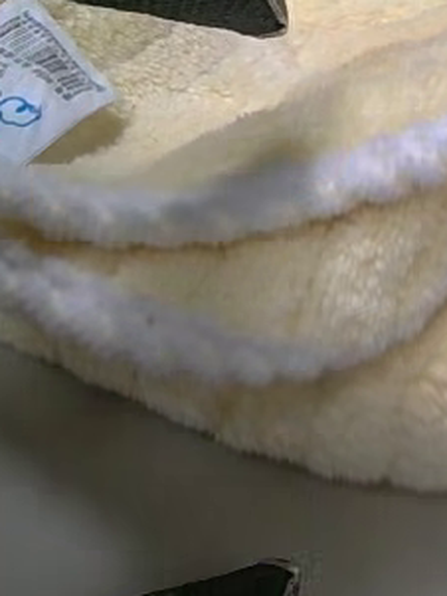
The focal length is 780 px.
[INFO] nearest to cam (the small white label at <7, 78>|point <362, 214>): point <362, 214>
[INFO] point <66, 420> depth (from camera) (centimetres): 10.8
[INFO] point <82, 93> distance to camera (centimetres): 14.3
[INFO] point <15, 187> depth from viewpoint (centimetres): 10.4
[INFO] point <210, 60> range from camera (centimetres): 15.4
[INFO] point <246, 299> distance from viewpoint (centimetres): 10.2
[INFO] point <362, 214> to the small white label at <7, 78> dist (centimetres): 7.5
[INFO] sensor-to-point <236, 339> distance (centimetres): 10.2
